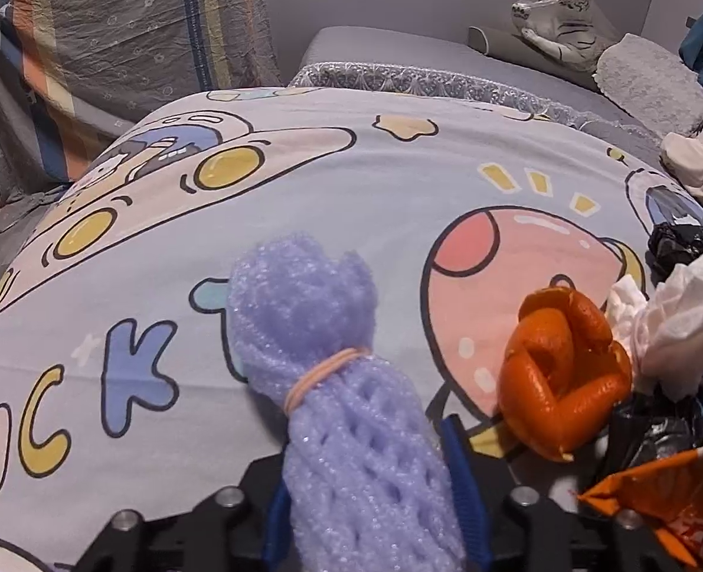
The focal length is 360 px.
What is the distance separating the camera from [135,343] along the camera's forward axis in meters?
0.138

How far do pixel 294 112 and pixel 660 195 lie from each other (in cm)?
38.1

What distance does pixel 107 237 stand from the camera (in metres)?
0.185

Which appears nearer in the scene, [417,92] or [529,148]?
[529,148]

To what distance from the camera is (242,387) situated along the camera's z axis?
127mm

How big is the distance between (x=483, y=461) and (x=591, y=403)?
4.7 centimetres

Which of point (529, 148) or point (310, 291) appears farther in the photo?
point (529, 148)

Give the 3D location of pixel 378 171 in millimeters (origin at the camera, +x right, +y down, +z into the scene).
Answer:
(16, -75, 228)

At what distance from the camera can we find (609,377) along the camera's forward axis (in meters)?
0.098

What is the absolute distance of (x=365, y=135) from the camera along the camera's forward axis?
263mm

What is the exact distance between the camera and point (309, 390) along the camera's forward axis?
0.095 meters

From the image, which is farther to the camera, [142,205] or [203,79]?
[203,79]

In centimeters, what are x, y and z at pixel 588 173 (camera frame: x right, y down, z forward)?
(21.4, -11.3, 27.4)

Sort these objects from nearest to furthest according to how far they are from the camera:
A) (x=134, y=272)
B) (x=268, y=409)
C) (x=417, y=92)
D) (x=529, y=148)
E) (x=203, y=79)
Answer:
(x=268, y=409)
(x=134, y=272)
(x=529, y=148)
(x=417, y=92)
(x=203, y=79)

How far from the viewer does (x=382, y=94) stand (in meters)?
0.347

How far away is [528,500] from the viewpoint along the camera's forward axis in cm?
6.3

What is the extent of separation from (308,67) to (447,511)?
1103mm

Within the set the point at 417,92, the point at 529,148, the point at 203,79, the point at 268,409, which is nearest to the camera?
the point at 268,409

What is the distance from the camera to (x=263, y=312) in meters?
0.108

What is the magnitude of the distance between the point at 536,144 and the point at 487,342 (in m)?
0.243

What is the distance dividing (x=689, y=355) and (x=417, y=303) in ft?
0.380

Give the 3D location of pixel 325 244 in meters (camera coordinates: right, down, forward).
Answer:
(-0.013, -0.021, 0.180)

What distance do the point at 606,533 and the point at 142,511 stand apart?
0.139 meters
